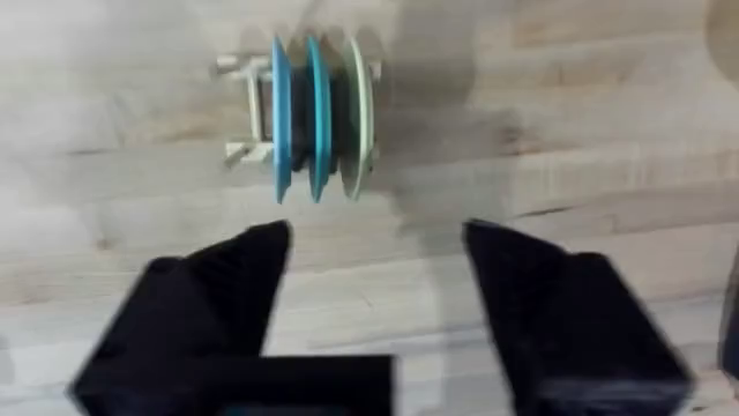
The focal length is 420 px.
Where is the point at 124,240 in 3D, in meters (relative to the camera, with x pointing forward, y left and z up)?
(0.384, 0.228, -0.035)

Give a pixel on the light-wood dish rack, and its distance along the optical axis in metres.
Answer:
(255, 102), 0.343 metres

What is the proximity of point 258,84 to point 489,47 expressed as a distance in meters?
0.19

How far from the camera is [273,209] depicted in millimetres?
382

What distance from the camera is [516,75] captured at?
0.36m

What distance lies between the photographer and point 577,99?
0.36m

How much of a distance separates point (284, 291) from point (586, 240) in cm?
29.6

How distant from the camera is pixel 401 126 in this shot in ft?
1.20

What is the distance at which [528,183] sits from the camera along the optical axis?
1.270 ft

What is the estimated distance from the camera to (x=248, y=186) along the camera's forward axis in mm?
374

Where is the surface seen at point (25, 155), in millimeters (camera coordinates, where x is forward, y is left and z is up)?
(355, 293, 39)

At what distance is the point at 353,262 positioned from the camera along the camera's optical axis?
403mm

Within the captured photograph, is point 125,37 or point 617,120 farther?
point 617,120

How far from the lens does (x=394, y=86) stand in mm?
353

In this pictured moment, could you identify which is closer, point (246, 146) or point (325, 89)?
point (325, 89)

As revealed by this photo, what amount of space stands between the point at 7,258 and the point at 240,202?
219mm

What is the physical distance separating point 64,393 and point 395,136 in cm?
42.7

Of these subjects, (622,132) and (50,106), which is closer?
(50,106)
